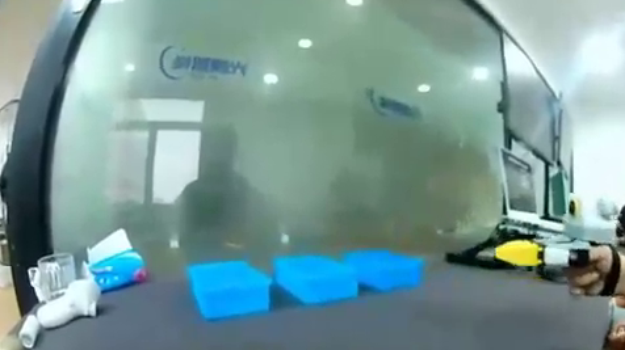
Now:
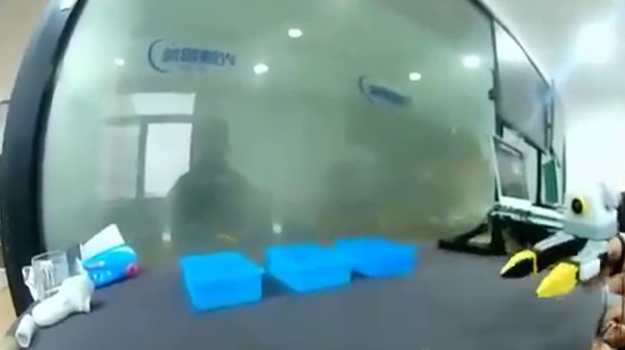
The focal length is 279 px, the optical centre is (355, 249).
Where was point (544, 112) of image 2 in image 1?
[551, 123]
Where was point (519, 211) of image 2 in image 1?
[527, 225]
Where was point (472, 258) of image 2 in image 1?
[479, 272]
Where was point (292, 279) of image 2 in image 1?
[299, 291]
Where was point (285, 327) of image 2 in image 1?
[291, 337]
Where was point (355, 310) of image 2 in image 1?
[361, 321]
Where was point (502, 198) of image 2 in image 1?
[510, 212]
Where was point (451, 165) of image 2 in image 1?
[458, 178]
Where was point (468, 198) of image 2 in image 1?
[475, 211]
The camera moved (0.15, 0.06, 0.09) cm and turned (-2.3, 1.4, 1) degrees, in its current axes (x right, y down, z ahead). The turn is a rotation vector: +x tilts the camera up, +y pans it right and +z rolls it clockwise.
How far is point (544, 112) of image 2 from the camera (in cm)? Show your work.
Match in image 1: (551, 123)
Lens distortion: too large to triangulate
Depth ≈ 91.9 cm
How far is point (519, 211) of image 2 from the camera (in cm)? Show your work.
Match in image 1: (527, 225)
Lens distortion: too large to triangulate
Depth ≈ 76.6 cm
